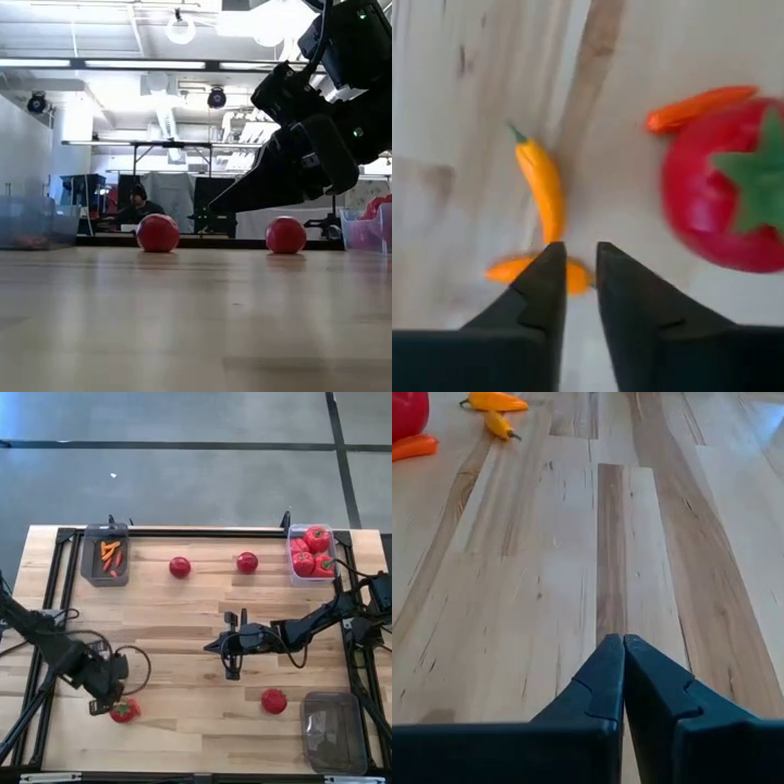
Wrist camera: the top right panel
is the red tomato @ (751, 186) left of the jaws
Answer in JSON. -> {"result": false}
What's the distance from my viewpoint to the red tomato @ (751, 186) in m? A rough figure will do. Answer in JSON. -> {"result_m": 0.12}
